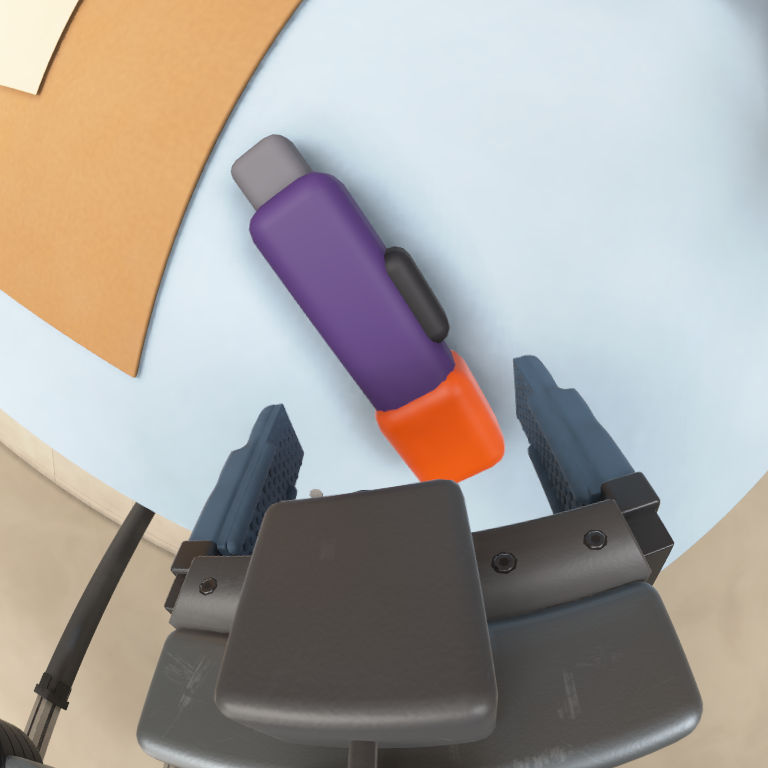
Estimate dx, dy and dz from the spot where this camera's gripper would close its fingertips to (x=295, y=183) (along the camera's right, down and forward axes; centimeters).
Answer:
(-4.8, -10.3, 0.0)

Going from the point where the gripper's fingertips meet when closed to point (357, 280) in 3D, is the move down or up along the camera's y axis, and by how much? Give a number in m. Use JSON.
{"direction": "up", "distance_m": 0.059}

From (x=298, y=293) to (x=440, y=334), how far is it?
7.3 cm

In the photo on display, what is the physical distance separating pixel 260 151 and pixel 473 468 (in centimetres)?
20.7

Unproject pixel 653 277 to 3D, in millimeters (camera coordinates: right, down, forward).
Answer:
(183, -72, 209)

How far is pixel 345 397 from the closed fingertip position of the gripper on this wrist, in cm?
10.6

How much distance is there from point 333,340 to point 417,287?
0.049m

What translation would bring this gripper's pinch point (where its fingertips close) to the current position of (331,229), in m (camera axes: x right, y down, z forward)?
(-0.031, -0.080, 0.005)

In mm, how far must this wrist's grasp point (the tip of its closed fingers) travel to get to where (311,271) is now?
77

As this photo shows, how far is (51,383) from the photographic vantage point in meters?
0.258

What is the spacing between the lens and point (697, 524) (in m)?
0.343

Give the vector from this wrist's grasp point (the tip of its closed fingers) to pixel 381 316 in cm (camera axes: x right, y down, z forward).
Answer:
(-0.8, -4.3, 2.4)

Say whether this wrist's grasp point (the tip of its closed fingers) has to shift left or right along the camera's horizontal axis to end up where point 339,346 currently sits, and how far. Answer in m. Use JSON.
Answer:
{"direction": "left", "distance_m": 0.030}

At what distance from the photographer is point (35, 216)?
0.597 ft

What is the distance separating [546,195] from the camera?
0.190 metres

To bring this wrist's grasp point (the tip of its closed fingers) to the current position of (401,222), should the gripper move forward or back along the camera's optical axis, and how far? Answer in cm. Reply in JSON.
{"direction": "forward", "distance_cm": 4.4}

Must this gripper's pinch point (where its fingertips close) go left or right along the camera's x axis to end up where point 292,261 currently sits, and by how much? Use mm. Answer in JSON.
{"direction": "left", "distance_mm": 50}

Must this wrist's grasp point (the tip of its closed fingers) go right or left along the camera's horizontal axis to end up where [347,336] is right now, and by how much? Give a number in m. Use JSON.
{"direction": "left", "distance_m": 0.025}

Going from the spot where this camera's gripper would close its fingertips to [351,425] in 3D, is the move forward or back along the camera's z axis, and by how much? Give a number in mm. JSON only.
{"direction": "forward", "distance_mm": 112}

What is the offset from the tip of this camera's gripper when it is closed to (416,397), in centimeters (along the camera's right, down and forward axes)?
(1.0, -0.3, 4.4)
